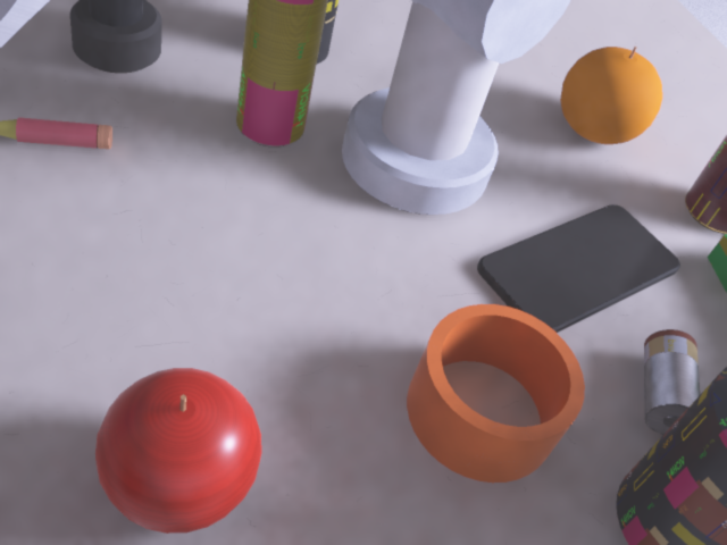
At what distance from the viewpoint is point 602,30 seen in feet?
2.765

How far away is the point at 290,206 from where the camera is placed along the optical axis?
58.0 cm

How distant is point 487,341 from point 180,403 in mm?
207

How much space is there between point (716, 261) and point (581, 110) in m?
0.161

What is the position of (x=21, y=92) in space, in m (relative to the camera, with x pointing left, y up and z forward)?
(0.254, 0.134, 0.603)

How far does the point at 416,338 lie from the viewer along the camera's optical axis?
0.522 meters

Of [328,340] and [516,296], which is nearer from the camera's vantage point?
[328,340]

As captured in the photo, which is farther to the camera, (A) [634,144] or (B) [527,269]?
(A) [634,144]

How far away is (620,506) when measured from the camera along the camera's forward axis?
0.457 meters

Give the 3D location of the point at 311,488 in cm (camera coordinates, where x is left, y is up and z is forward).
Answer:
(2.8, -11.7, 43.9)

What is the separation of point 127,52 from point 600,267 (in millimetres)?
392

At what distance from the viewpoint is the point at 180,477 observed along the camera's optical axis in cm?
36.2

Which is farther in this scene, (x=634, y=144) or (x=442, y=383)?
(x=634, y=144)

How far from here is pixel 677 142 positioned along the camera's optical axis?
73.2 centimetres

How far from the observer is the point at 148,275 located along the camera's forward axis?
0.514 metres

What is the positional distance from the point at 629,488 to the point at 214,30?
501 mm

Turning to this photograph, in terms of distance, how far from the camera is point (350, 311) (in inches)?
20.73
